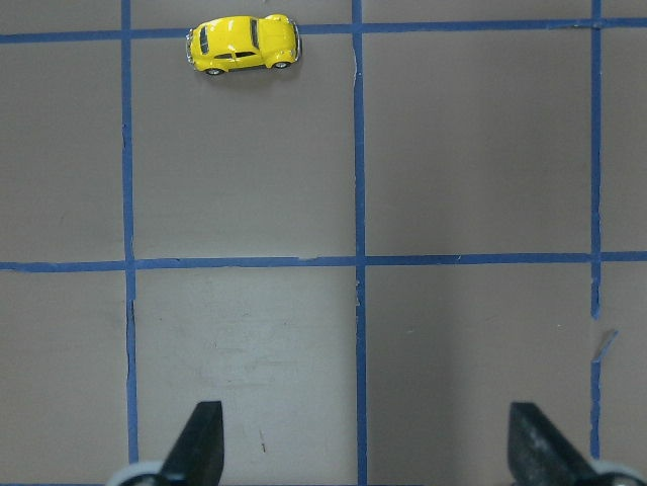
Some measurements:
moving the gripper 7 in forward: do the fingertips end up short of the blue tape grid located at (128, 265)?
Yes.
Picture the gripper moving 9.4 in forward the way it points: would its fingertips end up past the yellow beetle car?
No.
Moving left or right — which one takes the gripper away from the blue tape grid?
right
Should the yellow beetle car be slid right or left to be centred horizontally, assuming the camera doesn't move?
right
